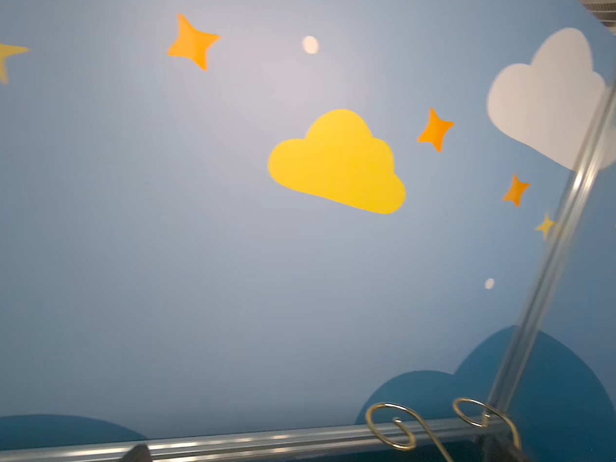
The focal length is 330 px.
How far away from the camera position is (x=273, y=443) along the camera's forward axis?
0.55m

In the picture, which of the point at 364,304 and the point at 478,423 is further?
the point at 478,423

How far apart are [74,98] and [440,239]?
599 millimetres

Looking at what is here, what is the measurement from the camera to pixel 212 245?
1.575 ft

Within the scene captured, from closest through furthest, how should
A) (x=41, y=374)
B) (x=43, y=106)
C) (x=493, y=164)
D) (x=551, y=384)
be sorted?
(x=43, y=106)
(x=41, y=374)
(x=493, y=164)
(x=551, y=384)

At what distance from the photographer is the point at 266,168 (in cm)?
48.7

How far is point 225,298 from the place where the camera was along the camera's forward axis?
50.2cm

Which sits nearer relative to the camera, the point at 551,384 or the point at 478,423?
the point at 551,384

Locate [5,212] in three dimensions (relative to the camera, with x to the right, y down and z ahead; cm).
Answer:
(-34.6, -1.8, 38.9)

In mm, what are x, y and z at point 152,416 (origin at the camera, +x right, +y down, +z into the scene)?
(-244, 273, 494)

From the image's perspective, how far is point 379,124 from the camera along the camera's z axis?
1.775 feet

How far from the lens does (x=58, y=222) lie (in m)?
0.41

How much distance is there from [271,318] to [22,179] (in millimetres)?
358

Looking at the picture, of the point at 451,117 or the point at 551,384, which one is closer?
the point at 451,117

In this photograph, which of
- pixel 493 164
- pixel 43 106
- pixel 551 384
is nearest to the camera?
pixel 43 106

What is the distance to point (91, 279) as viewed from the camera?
1.417ft

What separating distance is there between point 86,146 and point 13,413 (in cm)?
34.4

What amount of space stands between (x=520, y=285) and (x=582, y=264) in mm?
126

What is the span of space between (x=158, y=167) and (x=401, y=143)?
376 mm

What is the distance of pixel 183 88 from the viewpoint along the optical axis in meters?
0.43

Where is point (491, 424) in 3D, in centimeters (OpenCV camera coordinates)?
(45.6, 45.0, 75.9)

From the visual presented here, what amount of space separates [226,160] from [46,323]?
0.993ft

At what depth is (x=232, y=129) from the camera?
0.46 meters
